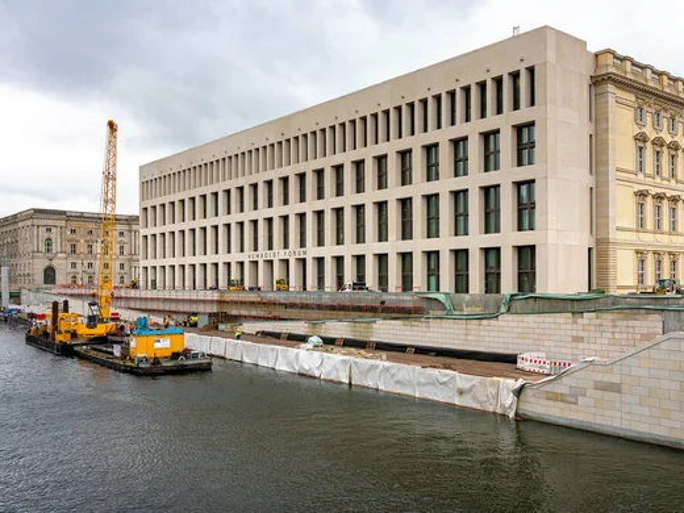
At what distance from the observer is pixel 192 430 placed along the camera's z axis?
30941 mm

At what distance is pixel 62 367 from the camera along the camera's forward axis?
5467cm

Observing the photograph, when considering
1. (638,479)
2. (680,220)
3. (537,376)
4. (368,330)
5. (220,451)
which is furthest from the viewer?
(680,220)

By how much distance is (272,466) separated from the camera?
82.0ft

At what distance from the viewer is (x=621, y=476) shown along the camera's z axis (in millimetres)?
23202

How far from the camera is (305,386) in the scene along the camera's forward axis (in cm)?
4135

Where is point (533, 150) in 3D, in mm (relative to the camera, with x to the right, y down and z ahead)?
(16701, -9249, 55894)

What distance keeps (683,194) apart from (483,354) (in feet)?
120

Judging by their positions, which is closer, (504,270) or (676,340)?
(676,340)

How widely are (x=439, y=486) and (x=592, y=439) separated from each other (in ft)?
28.2

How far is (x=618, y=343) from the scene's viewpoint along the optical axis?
35.2 m

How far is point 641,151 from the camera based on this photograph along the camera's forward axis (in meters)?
60.8

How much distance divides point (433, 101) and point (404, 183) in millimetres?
8974

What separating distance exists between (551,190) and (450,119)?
536 inches

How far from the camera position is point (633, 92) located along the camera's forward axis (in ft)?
196

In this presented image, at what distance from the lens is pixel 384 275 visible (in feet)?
229

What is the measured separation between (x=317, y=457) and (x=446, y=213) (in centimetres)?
4009

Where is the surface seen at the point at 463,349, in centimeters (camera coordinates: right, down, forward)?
(828, 632, 4347)

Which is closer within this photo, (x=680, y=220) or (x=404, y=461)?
(x=404, y=461)

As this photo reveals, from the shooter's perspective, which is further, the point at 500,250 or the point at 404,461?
the point at 500,250

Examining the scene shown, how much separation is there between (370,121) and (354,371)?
37.9m

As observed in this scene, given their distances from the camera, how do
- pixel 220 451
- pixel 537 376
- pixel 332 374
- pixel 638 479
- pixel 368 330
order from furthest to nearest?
pixel 368 330 > pixel 332 374 > pixel 537 376 > pixel 220 451 > pixel 638 479

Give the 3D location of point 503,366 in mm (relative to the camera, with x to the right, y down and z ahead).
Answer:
(9884, 6746, 39235)
